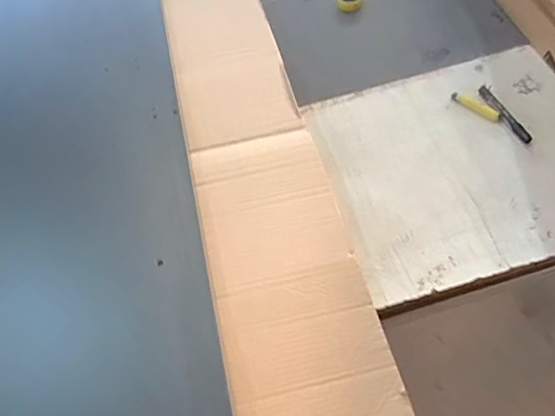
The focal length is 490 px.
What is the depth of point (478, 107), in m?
0.823
